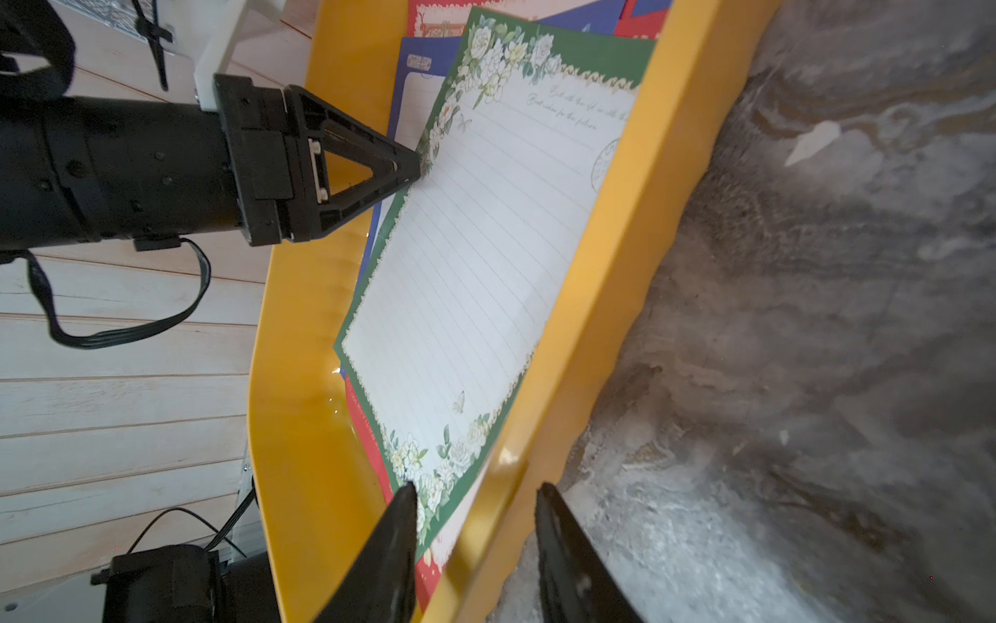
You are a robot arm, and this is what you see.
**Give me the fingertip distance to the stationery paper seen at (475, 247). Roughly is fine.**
Roughly 5 in.

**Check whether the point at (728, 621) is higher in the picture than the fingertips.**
No.

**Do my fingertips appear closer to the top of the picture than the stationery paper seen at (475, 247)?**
No.

